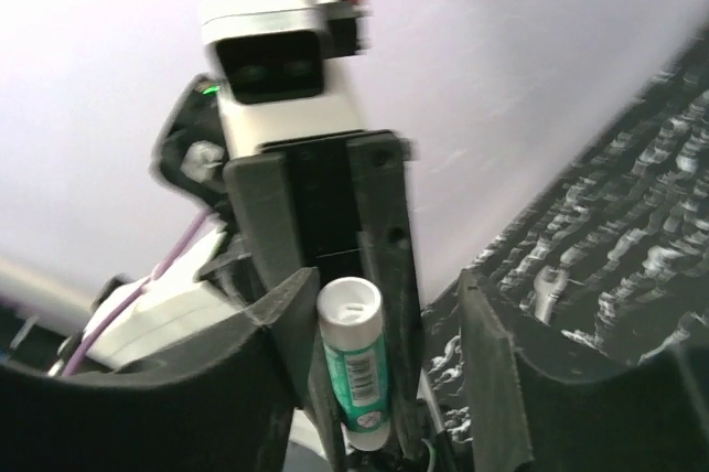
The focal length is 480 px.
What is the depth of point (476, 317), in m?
0.106
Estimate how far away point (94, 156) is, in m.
0.668
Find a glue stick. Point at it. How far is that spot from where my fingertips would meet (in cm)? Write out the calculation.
Where the fingertips would meet: at (387, 279), depth ≈ 14.9 cm
Glue stick: at (348, 297), depth ≈ 14.6 cm
Forward = object depth - fingertip depth = 14.6 - 14.9 = -0.3 cm
Right of the fingertips ≈ -1.2 cm
Down from the fingertips ≈ 0.5 cm
Distance = √(forward² + right² + down²) = √((-0.3)² + (-1.2)² + 0.5²) = 1.3 cm
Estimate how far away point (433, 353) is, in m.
0.773
